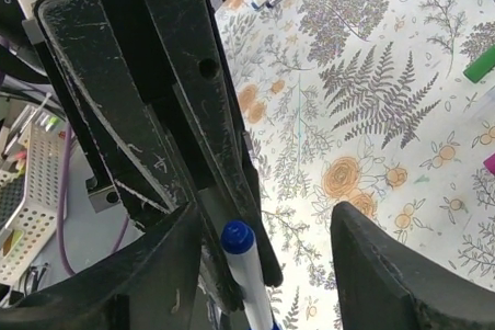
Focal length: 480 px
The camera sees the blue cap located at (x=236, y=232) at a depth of fourteen centimetres.
